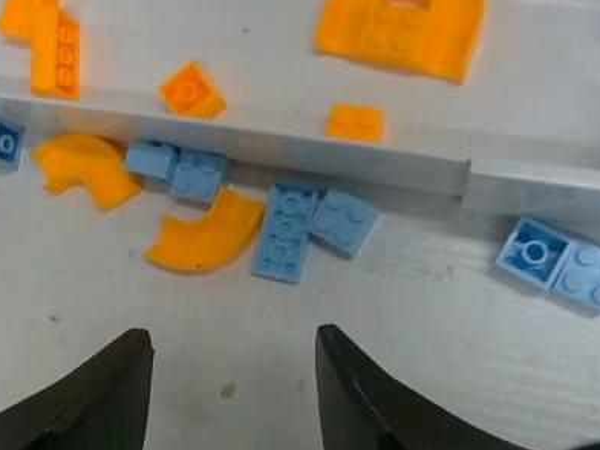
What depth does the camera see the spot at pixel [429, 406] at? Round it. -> approximately 0.09 metres
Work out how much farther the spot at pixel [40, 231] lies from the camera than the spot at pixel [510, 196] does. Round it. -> approximately 0.06 metres
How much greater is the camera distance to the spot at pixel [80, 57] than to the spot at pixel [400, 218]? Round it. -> approximately 0.03 metres
